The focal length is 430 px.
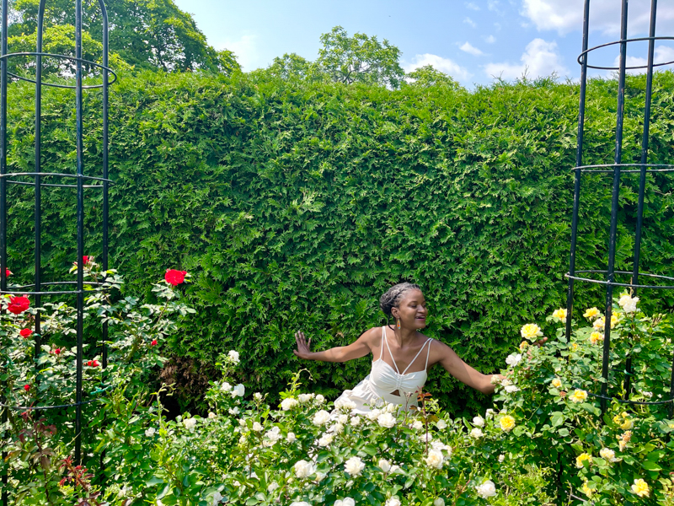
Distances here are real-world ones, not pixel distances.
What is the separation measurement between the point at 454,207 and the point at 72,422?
3.06 meters

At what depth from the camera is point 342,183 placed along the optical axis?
3.60m

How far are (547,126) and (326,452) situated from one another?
313cm

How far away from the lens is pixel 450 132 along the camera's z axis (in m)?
3.58

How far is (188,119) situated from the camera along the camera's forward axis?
12.2 ft

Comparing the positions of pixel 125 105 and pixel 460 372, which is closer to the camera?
pixel 460 372

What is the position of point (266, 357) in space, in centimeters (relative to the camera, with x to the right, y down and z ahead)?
(-60, 88, 362)

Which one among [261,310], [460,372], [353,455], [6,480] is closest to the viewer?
[353,455]

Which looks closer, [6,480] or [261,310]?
[6,480]

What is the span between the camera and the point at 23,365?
2.36m

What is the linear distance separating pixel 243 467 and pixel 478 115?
3228 millimetres

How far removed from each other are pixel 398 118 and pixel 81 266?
8.76 ft

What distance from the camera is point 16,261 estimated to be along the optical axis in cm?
393

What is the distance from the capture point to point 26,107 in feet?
13.0

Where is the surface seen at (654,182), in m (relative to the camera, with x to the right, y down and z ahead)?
(2.63, -0.58, 3.53)

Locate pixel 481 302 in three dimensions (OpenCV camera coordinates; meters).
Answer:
(1.17, 0.40, 3.44)

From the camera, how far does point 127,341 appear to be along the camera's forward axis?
257 cm

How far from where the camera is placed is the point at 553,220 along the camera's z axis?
3.43 meters

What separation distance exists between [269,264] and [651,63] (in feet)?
9.11

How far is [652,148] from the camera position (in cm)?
359

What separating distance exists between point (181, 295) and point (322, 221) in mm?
1368

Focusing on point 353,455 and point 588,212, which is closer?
point 353,455

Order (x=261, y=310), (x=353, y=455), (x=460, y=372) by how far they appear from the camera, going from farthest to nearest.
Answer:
(x=261, y=310)
(x=460, y=372)
(x=353, y=455)
